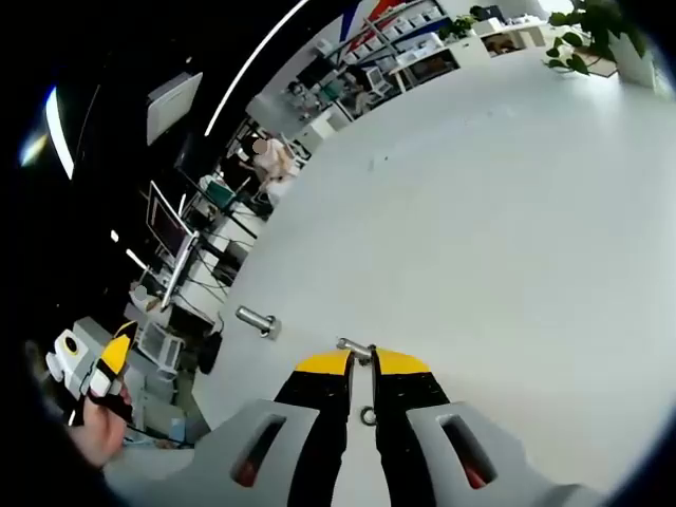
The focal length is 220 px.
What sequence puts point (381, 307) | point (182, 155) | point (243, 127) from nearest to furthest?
point (381, 307), point (182, 155), point (243, 127)

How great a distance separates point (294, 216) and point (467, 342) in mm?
503

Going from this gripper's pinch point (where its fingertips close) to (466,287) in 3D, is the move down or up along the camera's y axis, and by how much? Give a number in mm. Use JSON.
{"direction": "up", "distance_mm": 25}

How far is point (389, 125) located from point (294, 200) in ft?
1.17

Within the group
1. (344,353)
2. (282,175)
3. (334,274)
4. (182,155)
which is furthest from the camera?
(282,175)

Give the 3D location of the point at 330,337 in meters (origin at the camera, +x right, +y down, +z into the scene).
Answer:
(-0.029, 0.093, 0.226)

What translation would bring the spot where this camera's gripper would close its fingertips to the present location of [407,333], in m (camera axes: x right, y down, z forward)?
(0.031, 0.014, 0.048)

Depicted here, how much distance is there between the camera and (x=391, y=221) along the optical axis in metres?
0.28

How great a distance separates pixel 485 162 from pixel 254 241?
2235mm

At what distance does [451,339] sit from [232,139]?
22.919 feet

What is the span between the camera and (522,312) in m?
0.12

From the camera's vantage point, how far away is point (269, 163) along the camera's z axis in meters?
2.06

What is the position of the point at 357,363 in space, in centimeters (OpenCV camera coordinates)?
(0.0, 10.3, 18.6)

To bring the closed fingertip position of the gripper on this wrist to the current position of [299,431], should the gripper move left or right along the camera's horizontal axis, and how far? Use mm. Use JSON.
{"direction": "left", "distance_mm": 27}

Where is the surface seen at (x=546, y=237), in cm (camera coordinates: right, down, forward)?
(15.8, -1.2, 13.6)

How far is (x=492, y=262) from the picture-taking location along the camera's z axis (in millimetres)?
162

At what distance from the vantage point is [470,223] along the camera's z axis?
0.658ft

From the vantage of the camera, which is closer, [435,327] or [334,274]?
[435,327]

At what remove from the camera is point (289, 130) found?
5.39m

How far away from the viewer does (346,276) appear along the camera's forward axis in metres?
0.27

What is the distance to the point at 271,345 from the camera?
0.28 metres

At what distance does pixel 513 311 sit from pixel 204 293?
1966 millimetres

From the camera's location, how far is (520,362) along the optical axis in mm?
104

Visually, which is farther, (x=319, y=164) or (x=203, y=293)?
(x=203, y=293)

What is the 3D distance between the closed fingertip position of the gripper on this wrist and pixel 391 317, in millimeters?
71

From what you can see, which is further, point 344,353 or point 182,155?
point 182,155
